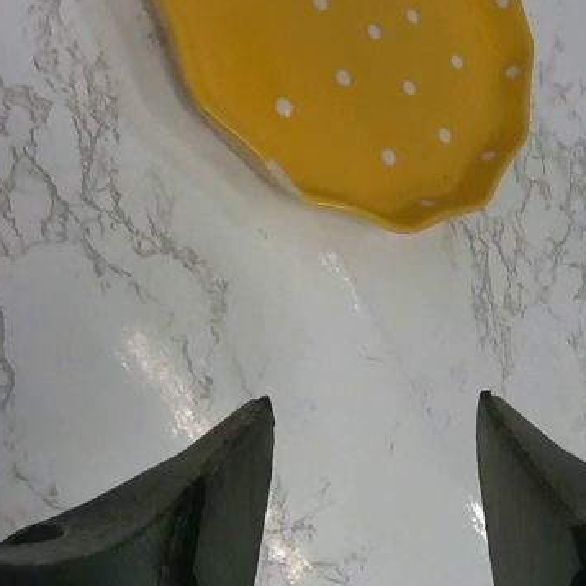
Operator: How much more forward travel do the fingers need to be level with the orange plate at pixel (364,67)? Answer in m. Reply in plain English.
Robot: Roughly 0.188 meters ahead of the tips.
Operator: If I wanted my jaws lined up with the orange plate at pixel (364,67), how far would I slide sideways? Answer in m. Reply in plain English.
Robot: 0.005 meters to the left to line up with the orange plate at pixel (364,67).
